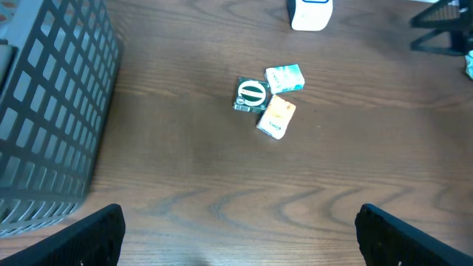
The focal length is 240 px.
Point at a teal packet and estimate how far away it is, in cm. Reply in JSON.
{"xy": [284, 79], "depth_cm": 49.2}
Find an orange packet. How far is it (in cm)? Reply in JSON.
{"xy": [277, 117], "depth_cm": 46.2}
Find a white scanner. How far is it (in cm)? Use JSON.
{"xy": [310, 14], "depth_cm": 54.3}
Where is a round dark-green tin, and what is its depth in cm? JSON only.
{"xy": [251, 94], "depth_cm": 47.8}
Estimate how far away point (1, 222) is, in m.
0.217
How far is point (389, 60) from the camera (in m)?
0.589
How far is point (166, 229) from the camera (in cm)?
39.8
